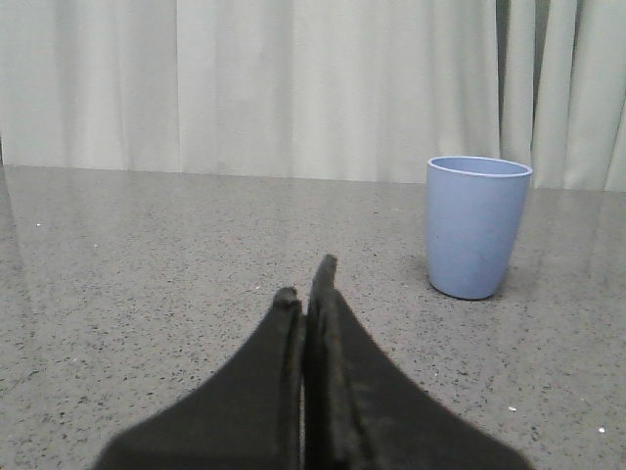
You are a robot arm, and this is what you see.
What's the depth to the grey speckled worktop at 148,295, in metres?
0.377m
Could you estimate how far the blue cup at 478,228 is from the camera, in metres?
0.362m
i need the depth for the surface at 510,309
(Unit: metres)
0.378m
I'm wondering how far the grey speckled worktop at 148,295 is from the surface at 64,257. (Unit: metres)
0.123m
